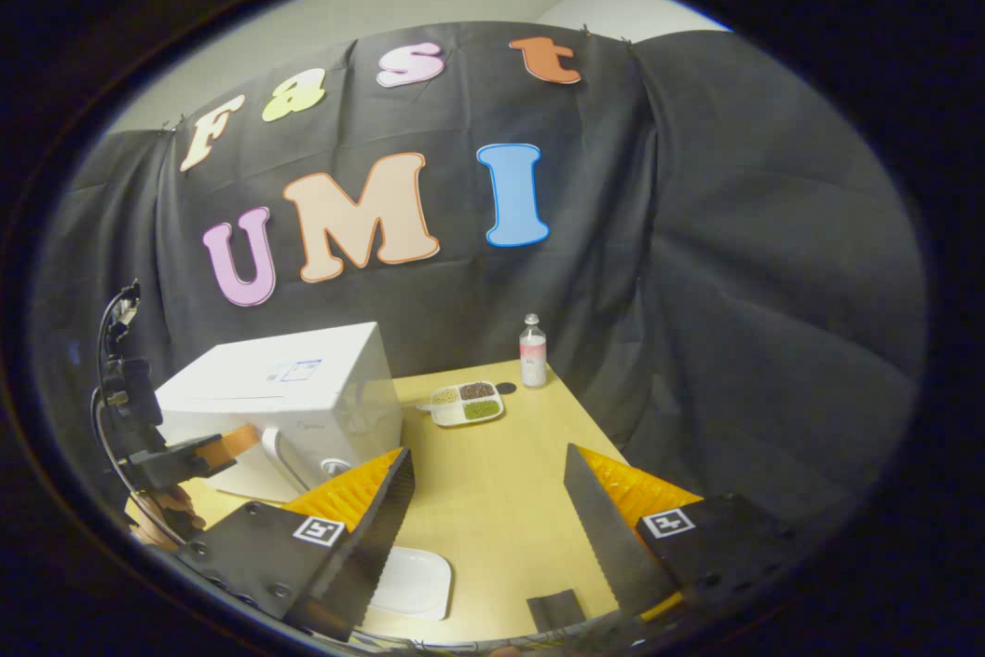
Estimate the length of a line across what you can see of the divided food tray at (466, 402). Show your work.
True size: about 17.4 cm
Edges: (424, 410), (502, 398)
Size in pixels = sqrt((502 - 424)^2 + (410 - 398)^2) = 79 px
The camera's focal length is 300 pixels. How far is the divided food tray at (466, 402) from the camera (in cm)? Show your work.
Depth = focal length * true size / size in pixels = 300 * 17.4 / 79 = 66.1 cm
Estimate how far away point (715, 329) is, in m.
0.560
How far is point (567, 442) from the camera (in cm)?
49.4
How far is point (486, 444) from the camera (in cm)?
52.1
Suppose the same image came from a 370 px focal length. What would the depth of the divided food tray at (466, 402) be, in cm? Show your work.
Depth = focal length * true size / size in pixels = 370 * 17.4 / 79 = 81.5 cm
